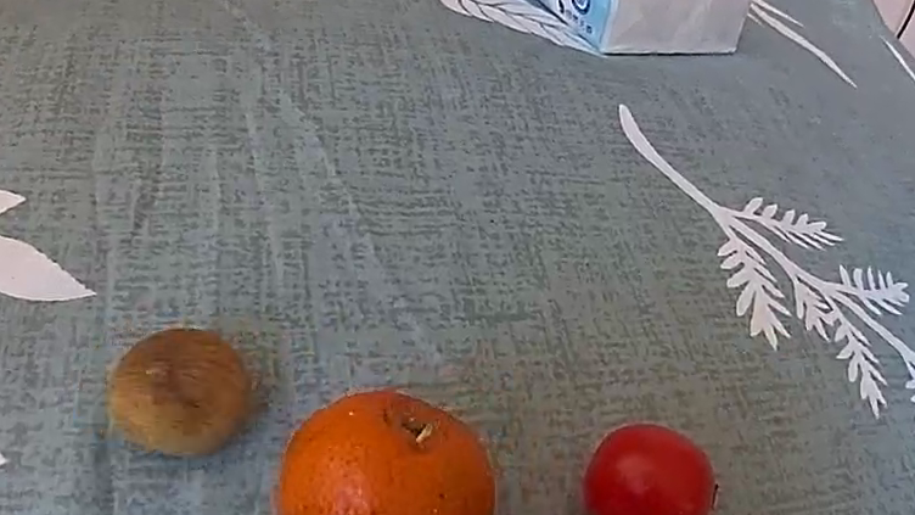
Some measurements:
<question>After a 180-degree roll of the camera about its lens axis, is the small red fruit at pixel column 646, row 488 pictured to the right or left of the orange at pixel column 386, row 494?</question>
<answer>left</answer>
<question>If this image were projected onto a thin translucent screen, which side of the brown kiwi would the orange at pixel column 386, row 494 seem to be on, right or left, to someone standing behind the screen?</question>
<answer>left</answer>
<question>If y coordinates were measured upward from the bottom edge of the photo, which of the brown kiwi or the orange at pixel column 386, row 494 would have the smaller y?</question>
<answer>the orange</answer>
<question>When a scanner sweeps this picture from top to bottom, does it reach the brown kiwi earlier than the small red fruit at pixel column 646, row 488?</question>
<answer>yes</answer>
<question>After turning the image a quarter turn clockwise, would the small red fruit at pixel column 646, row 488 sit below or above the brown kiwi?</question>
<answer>below</answer>
